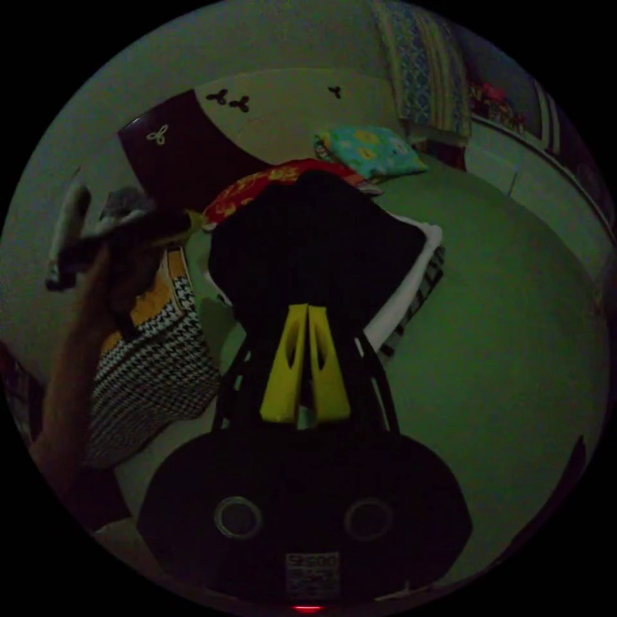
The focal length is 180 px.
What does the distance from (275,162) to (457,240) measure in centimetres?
85.9

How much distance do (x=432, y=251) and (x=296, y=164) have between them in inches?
27.22

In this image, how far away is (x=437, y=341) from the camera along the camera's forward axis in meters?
0.31

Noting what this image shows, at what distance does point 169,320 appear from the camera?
48.6 cm

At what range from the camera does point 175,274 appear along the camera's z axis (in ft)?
1.79

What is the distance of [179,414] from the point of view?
694mm

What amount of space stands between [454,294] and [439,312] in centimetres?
7.6

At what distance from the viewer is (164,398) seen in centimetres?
59.6

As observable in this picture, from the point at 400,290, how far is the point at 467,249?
0.41m

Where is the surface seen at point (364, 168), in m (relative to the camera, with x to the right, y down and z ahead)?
(0.236, -0.648, 0.638)

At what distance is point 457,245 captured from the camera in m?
0.43

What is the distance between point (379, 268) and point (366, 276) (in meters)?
0.03

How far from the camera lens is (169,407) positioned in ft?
2.07

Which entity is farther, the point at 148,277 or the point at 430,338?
the point at 148,277

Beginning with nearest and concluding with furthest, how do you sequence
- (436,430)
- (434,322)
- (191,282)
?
(436,430), (434,322), (191,282)

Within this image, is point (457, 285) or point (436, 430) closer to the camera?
point (436, 430)

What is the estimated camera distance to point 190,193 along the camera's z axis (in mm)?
582

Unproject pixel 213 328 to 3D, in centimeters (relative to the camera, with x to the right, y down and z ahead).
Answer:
(-26.7, 3.9, 45.9)

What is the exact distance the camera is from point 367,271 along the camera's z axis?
276 millimetres

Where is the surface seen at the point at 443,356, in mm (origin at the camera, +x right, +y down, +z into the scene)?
(259, 82, 294)

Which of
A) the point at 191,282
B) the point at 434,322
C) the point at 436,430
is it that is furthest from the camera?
the point at 191,282

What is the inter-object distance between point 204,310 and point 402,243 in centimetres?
53.6

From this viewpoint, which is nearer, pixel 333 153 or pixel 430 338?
pixel 430 338
